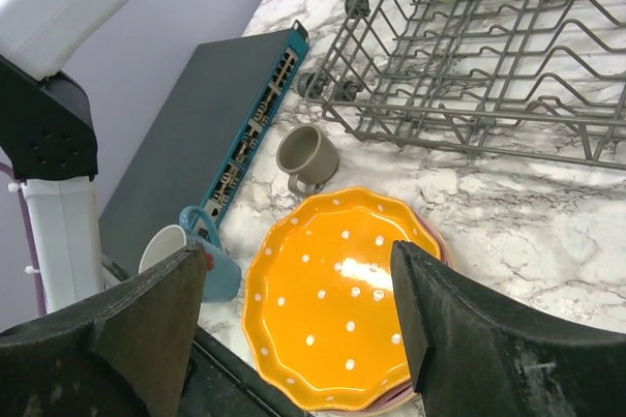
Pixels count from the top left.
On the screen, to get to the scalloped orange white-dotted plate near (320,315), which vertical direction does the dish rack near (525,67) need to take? Down
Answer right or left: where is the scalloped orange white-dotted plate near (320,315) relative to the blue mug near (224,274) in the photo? Right
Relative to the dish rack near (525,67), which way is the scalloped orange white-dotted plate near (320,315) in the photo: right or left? Left
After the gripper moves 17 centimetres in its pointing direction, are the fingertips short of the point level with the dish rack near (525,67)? Yes
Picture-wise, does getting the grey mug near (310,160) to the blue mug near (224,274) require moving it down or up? Down
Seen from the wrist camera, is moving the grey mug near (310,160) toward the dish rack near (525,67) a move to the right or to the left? Right
